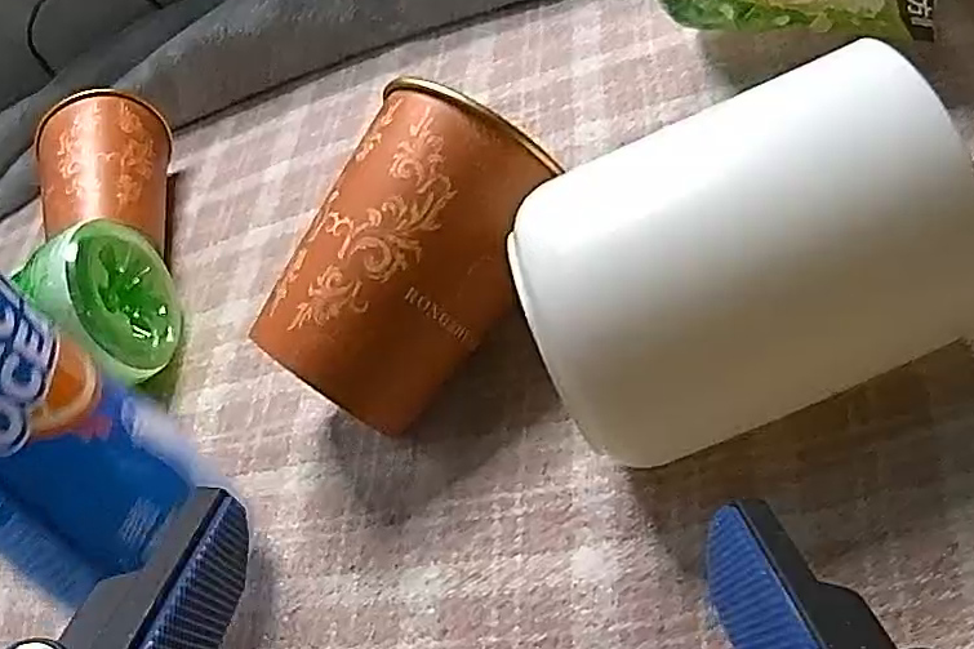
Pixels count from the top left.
(1) Measure the copper cup at pixel column 397, row 280 for me, longest side. Use millimetres.
Solution: 85 millimeters
(2) I'd like to know the width of the copper cup at pixel column 397, row 280. Use millimetres.
Solution: 57 millimeters
(3) What distance is the white cup at pixel column 791, row 239 from the camera at? Use millimetres.
Solution: 142 millimeters
